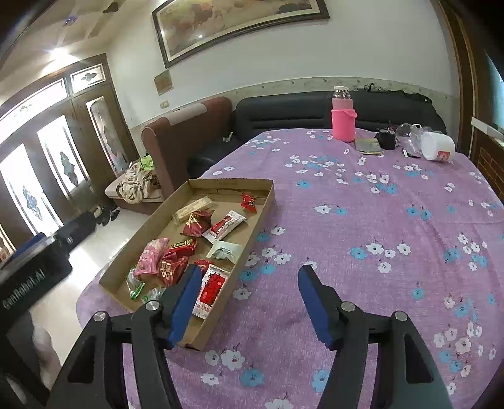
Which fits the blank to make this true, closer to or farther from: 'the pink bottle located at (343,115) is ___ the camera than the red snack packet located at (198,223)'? farther from
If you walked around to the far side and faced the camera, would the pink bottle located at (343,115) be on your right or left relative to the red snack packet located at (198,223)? left
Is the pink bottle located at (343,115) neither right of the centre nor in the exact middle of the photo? no
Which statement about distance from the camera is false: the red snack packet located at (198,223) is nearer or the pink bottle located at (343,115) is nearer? the pink bottle is nearer
